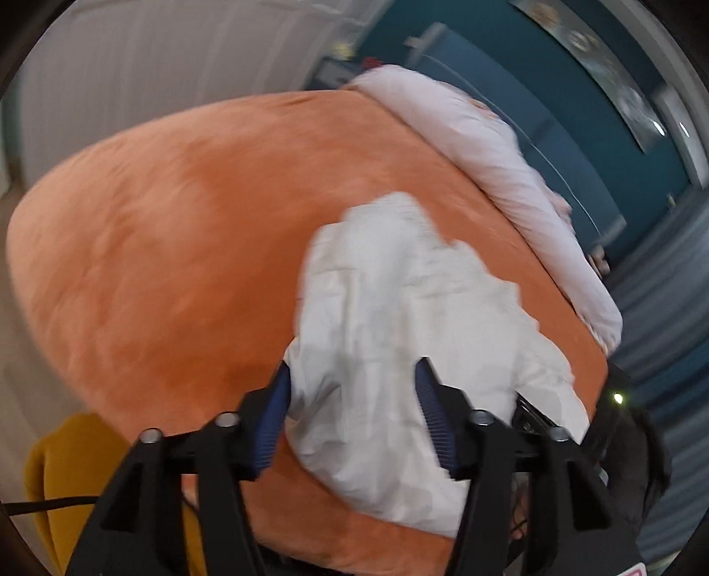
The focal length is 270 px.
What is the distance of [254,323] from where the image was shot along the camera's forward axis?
21.4 cm

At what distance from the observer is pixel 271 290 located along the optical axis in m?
0.238

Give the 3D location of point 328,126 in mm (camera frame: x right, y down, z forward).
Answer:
(-55, -361, 495)

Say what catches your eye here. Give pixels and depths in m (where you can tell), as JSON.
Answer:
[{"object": "bed", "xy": [177, 248], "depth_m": 0.204}, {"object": "white jacket", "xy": [412, 336]}]

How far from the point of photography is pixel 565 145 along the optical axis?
1227 mm

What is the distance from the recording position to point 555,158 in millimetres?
1302

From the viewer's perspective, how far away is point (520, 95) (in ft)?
3.883

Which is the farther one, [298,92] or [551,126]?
[551,126]

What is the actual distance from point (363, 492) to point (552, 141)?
2081mm

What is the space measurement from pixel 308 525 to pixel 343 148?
55.3cm

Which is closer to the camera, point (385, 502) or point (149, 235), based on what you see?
point (385, 502)

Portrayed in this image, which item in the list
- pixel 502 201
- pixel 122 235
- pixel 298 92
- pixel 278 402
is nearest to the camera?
pixel 278 402

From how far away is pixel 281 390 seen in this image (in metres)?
0.102

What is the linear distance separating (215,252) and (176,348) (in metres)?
0.097

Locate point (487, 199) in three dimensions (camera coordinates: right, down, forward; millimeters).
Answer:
(496, -369, 894)

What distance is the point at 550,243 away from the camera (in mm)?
825

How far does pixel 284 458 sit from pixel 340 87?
191.0 cm

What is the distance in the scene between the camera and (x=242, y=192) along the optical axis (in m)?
0.277
